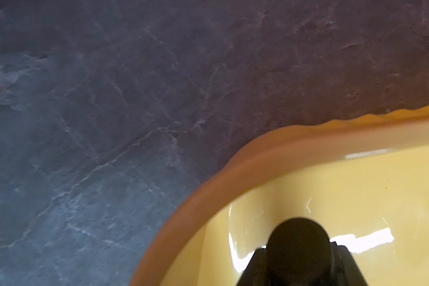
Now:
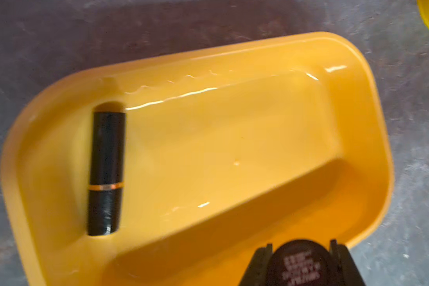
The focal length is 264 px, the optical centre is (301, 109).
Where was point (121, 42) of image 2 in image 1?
[293, 20]
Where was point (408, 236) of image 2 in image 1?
out of view
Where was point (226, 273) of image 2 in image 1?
out of view
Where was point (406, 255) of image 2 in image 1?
out of view
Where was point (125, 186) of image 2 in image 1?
hidden
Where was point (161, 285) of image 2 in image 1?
out of view
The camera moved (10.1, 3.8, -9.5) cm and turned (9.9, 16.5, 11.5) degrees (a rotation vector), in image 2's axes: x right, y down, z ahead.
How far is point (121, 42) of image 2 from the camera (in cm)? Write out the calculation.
In image 1: (293, 20)
Lens distortion: small, but non-square pixels can throw off triangulation
Depth ≈ 20.8 cm
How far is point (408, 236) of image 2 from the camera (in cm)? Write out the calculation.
In image 1: out of view, so can't triangulate
Depth ≈ 33.5 cm
